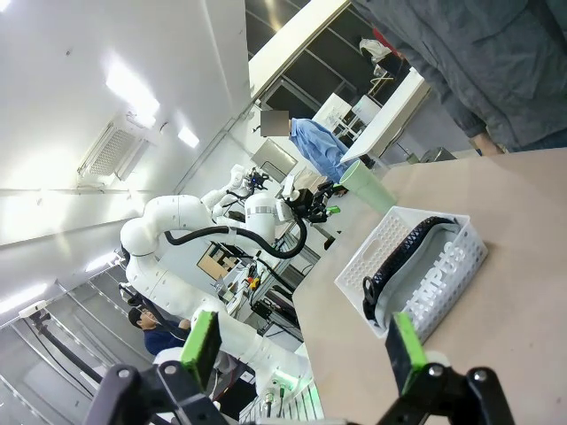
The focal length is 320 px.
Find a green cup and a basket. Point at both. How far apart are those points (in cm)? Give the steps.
Green cup: pixel (359, 179), depth ≈ 85.0 cm
Basket: pixel (436, 285), depth ≈ 41.3 cm
Difference in the image plane ≈ 20.2 cm
Depth difference = 85.0 - 41.3 = 43.7 cm
Straight-line distance = √(difference in the image plane² + depth difference²) = √(20.2² + 43.7²) = 48.1 cm
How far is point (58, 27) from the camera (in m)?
1.20
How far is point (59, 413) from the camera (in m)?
2.02
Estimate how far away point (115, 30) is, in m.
1.62
